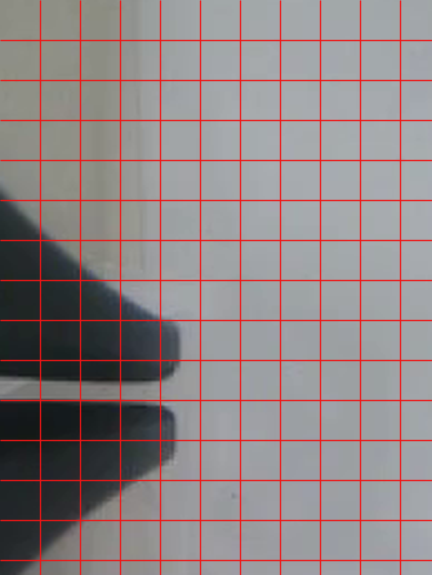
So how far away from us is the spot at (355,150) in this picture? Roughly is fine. About 63 cm
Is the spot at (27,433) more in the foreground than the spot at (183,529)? Yep
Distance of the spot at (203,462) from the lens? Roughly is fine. About 70 cm
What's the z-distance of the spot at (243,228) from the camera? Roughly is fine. About 67 cm
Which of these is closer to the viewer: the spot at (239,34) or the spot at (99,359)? The spot at (99,359)
